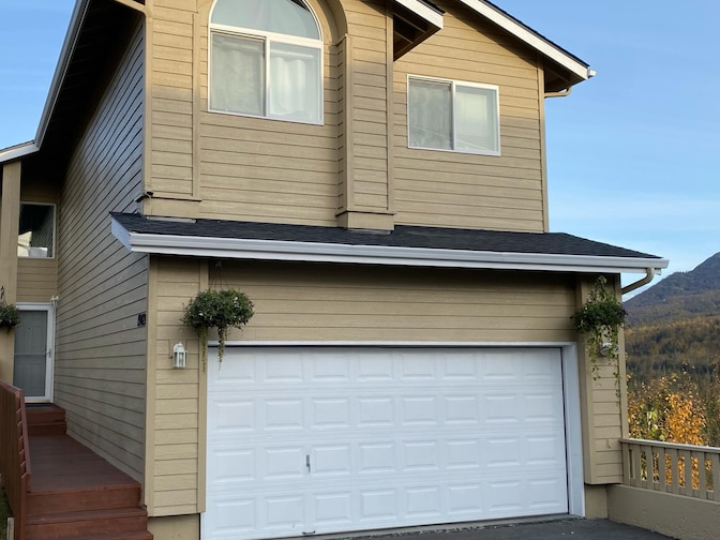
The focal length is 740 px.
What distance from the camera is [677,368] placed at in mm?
23860

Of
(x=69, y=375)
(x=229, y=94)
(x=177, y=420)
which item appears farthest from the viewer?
(x=69, y=375)

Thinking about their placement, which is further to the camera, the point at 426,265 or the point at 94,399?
the point at 94,399

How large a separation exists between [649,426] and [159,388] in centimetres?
980

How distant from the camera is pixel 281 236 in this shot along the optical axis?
7472 millimetres

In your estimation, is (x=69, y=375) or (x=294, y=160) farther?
(x=69, y=375)

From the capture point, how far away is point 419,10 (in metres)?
8.89

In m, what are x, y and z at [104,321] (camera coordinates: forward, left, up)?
(9.23, 3.30, -0.67)

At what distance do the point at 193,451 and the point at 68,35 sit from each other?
5.52 metres

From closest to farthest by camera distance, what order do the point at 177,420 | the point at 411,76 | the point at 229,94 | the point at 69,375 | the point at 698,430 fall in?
the point at 177,420
the point at 229,94
the point at 411,76
the point at 69,375
the point at 698,430

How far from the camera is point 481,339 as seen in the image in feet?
28.7

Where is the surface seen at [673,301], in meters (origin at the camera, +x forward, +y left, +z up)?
(42.87, -17.36, -1.77)

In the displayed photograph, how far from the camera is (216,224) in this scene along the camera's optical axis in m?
7.64

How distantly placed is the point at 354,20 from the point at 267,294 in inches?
139

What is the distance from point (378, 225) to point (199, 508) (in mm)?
3704

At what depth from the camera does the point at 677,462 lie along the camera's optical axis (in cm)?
842

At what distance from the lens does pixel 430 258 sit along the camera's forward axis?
7.96m

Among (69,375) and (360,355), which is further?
(69,375)

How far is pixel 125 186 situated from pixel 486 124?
4917mm

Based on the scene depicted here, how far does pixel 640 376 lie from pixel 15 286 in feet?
55.8

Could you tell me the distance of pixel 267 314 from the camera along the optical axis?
25.0ft

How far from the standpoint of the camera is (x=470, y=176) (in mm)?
9897

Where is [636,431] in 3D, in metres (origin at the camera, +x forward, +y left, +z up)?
(14.38, -5.18, -3.04)
